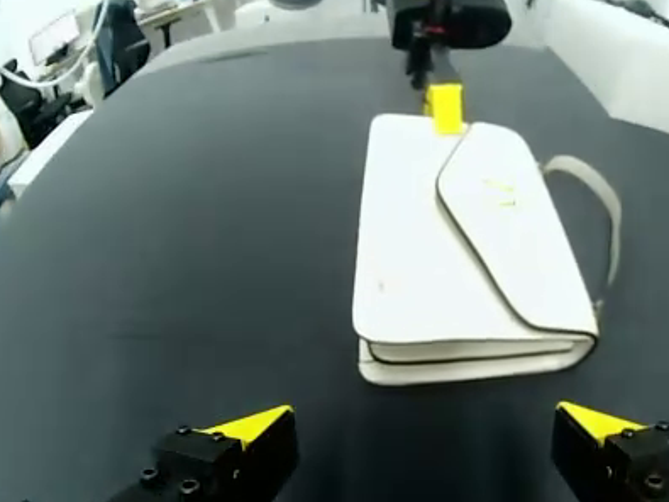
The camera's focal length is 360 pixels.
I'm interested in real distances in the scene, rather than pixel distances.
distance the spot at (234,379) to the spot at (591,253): 28 cm.
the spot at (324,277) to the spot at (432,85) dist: 17 cm.
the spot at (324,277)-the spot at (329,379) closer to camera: The spot at (329,379).
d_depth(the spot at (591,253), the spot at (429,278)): 6 cm.
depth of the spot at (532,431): 16 cm.
